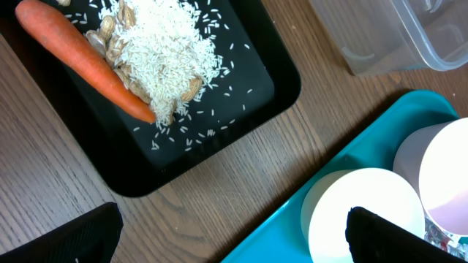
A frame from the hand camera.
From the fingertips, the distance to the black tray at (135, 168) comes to sixteen centimetres.
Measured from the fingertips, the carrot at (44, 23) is twenty-one centimetres away.
